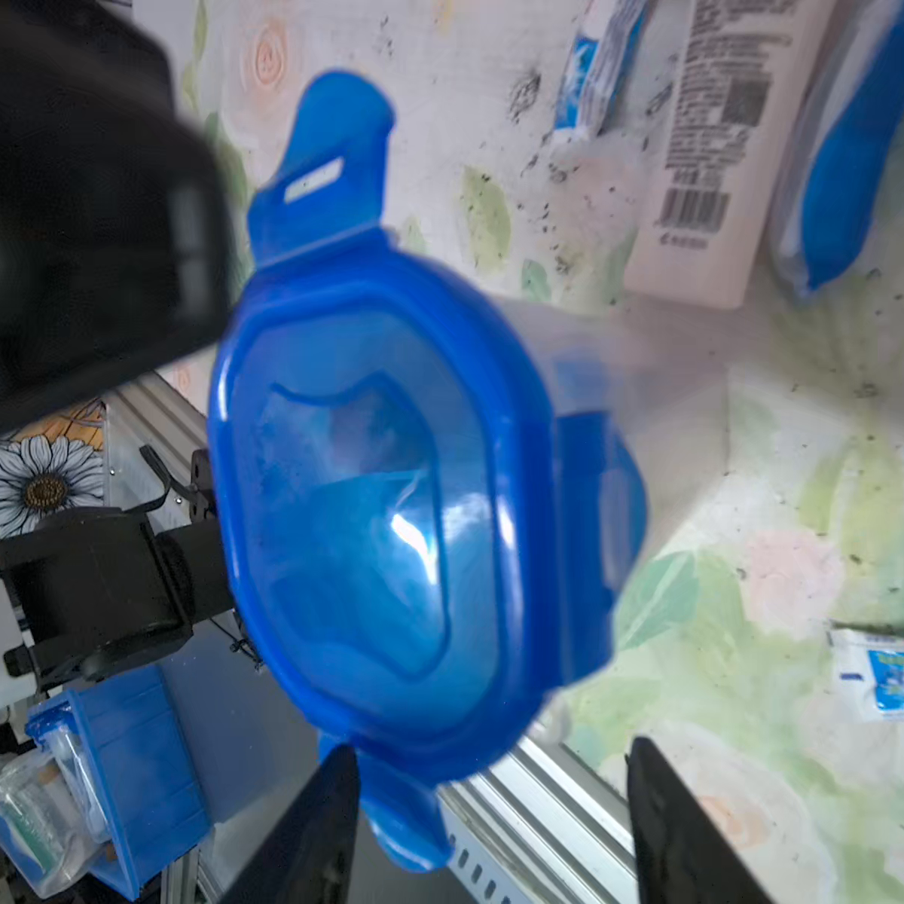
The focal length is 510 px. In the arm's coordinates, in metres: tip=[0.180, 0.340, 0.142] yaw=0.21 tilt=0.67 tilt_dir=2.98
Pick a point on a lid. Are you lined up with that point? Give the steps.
Lid: at (374, 501)
Where the gripper would land if lowered vertically: (493, 761)
Gap right in the picture ≈ -0.011 m
Gap up in the picture ≈ 0.049 m
Picture right, in the arm's axes = (cos(yaw), sin(yaw)) = (cos(0.21), sin(0.21)) = (0.978, 0.208)
Picture up, in the arm's axes = (-sin(yaw), cos(yaw)) = (-0.208, 0.978)
Move = gap right × picture right + gap up × picture up = -0.011 × (0.978, 0.208) + 0.049 × (-0.208, 0.978) = (-0.021, 0.046) m
Goal = tip + move = (0.180, 0.340) + (-0.021, 0.046) = (0.159, 0.386) m
Distance to move = √((-0.021)² + 0.046²) = 0.051 m
Lined up (within 0.02 m)? 0.051 ≥ 0.02, so no
